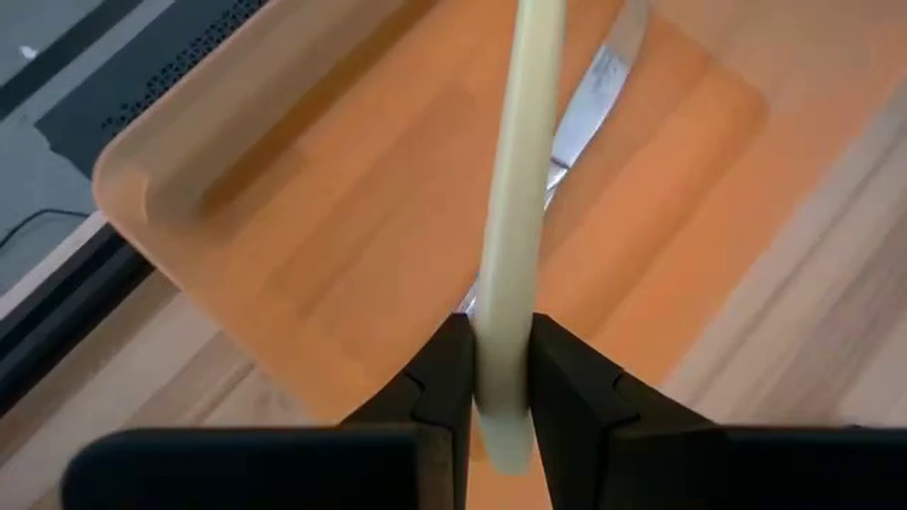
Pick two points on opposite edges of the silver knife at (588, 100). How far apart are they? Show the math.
Physical size ≈ 1.8 cm
Endpoints: (574, 92), (608, 111)
Size in the image = √((608 - 574)² + (111 - 92)²) = 39 px
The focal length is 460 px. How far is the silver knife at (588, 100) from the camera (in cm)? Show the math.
Depth = focal length × physical size / size in the image = 460 × 1.8 / 39 = 21.2 cm
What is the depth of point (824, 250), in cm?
21.5
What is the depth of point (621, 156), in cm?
21.9
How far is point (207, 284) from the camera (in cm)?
19.9
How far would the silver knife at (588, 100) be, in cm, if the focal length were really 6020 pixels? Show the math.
Depth = focal length × physical size / size in the image = 6020 × 1.8 / 39 = 277.8 cm
